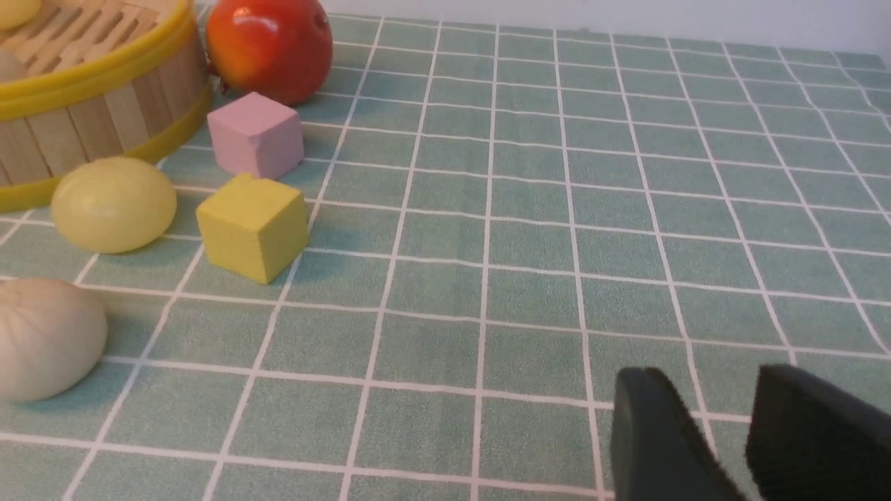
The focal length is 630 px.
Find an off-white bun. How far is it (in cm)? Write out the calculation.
Position in the image: (53, 324)
Opposite edges: (53, 279), (53, 395)
Size in the image = 395 - 279 = 116 px
True size ≈ 4.6 cm
Distance = focal length · true size / size in the image = 630 · 4.6 / 116 = 25.0 cm
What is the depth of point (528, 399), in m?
0.265
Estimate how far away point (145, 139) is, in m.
0.354
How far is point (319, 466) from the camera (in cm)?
23.7
